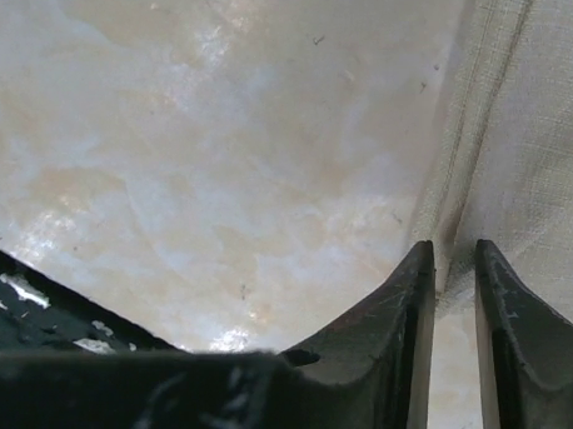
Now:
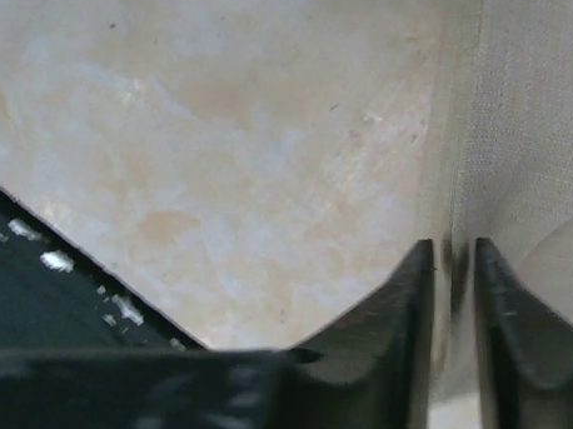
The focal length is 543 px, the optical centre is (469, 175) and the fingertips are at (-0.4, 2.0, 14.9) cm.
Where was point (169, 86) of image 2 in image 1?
out of view
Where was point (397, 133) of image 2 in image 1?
[401, 79]
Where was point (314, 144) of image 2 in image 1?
[290, 86]
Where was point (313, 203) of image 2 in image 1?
[287, 161]
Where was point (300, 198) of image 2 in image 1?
[270, 155]
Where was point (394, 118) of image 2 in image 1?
[399, 57]
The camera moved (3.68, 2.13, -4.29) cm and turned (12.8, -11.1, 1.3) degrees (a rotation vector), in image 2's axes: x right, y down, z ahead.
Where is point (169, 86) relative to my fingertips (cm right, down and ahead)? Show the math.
Same point in image 1: out of view, so can't triangulate
Depth by eye ≈ 19.5 cm
Right of the camera = (x - centre x) × depth / focal length = (169 - 469) × 19.5 / 543 = -10.8 cm
Down from the camera = (y - centre y) × depth / focal length = (86 - 175) × 19.5 / 543 = -3.2 cm
Offset = (right, down, depth) - fingertips = (-10.8, -3.2, 19.5) - (-0.4, 2.0, 14.9) = (-10.4, -5.2, 4.6) cm
Between the fingers? no
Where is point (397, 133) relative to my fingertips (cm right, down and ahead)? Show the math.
Same point in image 1: (401, 79)
Lens distortion: small
Without the rotation = (401, 79) rotated by (-12.8, 11.1, -1.3) degrees = (506, 202)
Disparity in x = 506 - 397 = 109 px
Pixels from centre = 506 - 469 = 37 px
Depth = (focal length × move right - pixels from centre × move ahead) / disparity = (543 × 3.68 - 37 × (-4.29)) / 109 = (1998.24 - (-158.73)) / 109 = 2156.97 / 109 = 19.8 cm
Right of the camera = (x - centre x) × depth / focal length = (397 - 469) × 19.8 / 543 = -2.6 cm
Down from the camera = (y - centre y) × depth / focal length = (133 - 175) × 19.8 / 543 = -1.5 cm
Offset = (right, down, depth) - fingertips = (-2.6, -1.5, 19.8) - (-0.4, 2.0, 14.9) = (-2.2, -3.5, 4.9) cm
Between the fingers? no
